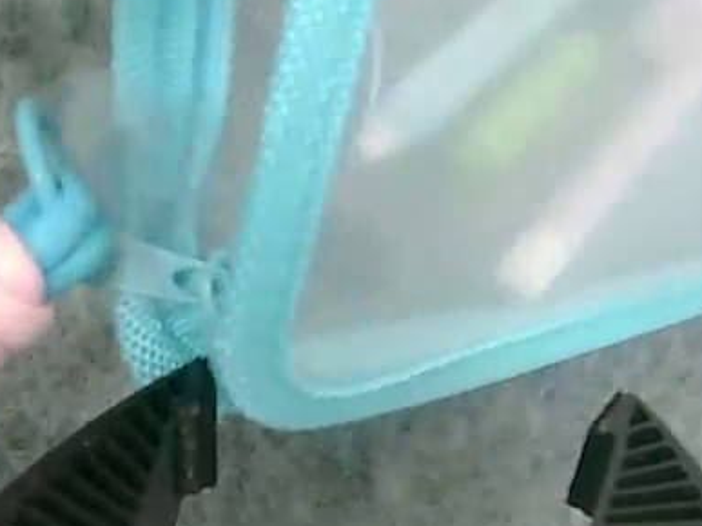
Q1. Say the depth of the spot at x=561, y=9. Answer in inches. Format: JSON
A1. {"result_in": 8.5}

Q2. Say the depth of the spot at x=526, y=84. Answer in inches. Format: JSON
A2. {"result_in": 8.3}

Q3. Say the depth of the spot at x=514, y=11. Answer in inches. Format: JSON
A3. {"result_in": 8.1}

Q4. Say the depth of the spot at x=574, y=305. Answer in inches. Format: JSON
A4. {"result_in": 8.4}

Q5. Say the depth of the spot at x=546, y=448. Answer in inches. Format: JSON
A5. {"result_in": 8.2}

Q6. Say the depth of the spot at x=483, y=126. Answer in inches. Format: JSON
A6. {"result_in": 8.0}

